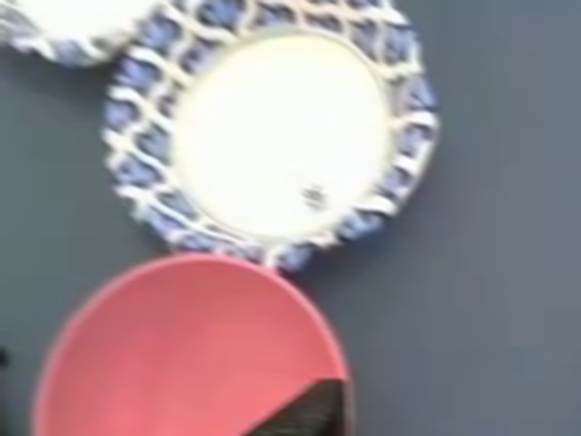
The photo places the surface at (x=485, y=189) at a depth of 427 mm.
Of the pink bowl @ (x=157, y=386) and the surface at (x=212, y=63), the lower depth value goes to the pink bowl @ (x=157, y=386).
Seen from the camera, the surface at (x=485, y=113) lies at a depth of 444 mm.
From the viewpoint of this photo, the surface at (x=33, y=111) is 526 mm away.
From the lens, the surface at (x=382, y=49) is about 445 mm away.
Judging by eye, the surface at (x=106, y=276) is 470 mm from the camera.
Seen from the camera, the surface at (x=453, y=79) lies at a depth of 456 mm.
